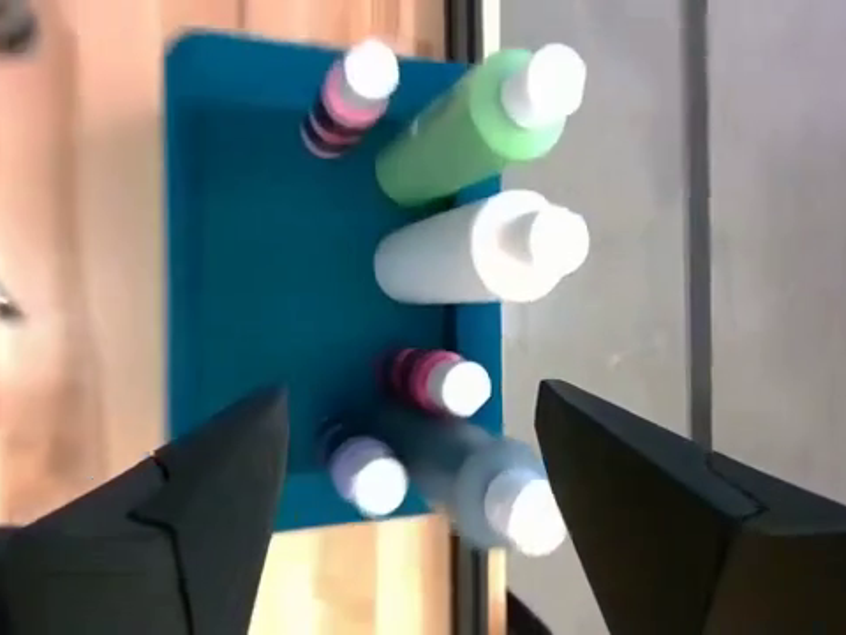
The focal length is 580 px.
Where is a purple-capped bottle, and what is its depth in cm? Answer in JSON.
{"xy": [367, 475], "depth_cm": 27.3}
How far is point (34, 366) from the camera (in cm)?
31.9
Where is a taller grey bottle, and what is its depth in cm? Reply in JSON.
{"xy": [490, 485], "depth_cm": 23.3}
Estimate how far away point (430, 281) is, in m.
0.307
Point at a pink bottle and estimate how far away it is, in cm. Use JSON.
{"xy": [348, 94], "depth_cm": 27.6}
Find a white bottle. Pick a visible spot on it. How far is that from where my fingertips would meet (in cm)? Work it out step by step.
Where the fingertips would meet: at (428, 411), depth ≈ 10.9 cm
White bottle: at (478, 251), depth ≈ 25.2 cm
Forward = object depth - fingertip depth = 25.2 - 10.9 = 14.3 cm
Right of the fingertips ≈ 3.6 cm
Down from the fingertips ≈ -4.6 cm
Total distance = √(forward² + right² + down²) = √(14.3² + 3.6² + (-4.6)²) = 15.4 cm
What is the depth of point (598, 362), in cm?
142.5
